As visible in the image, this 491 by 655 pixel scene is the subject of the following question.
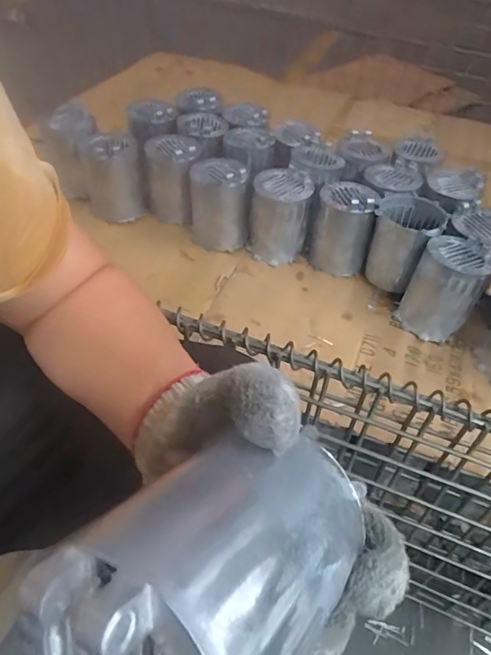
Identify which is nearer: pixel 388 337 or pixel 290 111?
pixel 388 337

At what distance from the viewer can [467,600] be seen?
623mm

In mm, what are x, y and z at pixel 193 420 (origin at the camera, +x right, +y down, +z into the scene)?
(-27, 50, 253)

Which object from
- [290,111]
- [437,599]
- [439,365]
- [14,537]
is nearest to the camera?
[14,537]

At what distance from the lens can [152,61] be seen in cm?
124.1

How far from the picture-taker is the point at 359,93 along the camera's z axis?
4.245 feet

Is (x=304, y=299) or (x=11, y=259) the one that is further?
(x=304, y=299)

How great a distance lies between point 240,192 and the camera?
0.693m

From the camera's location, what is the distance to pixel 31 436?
0.469m

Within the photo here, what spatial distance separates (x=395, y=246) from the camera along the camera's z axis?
2.051ft

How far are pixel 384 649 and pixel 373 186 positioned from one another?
2.295 ft

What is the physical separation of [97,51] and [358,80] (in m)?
0.691

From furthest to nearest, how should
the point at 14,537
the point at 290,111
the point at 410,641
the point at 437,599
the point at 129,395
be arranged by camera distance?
the point at 290,111, the point at 410,641, the point at 437,599, the point at 14,537, the point at 129,395

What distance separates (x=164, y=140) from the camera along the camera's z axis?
28.95 inches

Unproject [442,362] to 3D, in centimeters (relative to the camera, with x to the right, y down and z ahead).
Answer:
(25.2, 4.4, 58.9)

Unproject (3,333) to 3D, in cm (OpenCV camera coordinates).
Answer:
(-23.9, 0.6, 47.9)

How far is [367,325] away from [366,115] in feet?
2.832

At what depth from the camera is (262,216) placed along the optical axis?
2.215ft

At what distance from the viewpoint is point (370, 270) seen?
0.684 metres

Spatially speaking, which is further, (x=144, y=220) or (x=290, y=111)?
(x=290, y=111)

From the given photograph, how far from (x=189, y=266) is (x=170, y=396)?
0.436 metres

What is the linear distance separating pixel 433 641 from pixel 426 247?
60.4cm

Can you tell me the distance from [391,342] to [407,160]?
326mm
